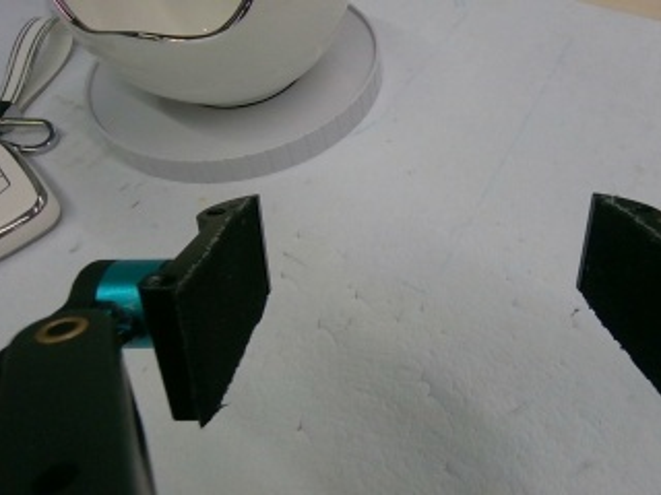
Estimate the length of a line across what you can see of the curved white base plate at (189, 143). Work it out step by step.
Physical size ~ 14.7 cm
Edges: (106, 136), (378, 74)
Size in pixels = sqrt((378 - 106)**2 + (136 - 74)**2) = 279 px
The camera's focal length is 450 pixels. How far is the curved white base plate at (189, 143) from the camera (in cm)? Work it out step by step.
Depth = focal length * physical size / size in pixels = 450 * 14.7 / 279 = 23.7 cm
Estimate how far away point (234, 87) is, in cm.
20.5
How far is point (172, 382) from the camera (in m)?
0.075
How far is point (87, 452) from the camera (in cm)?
4.8
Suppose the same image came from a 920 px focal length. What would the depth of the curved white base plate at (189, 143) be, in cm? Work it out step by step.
Depth = focal length * physical size / size in pixels = 920 * 14.7 / 279 = 48.5 cm
